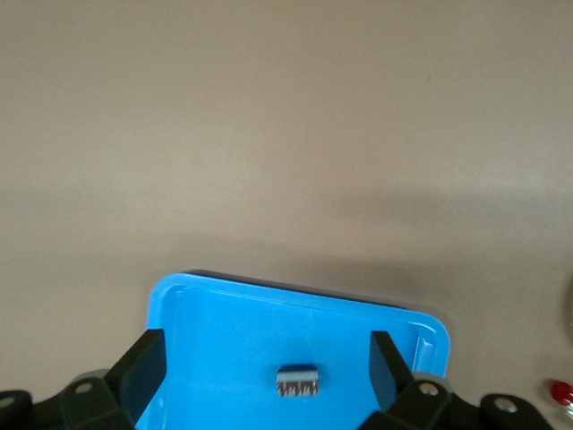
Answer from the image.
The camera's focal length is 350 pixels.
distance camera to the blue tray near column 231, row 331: 41.2 centimeters
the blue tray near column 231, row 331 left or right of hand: Left
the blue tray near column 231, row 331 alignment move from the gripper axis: Left 5.9 centimeters, then down 9.3 centimeters
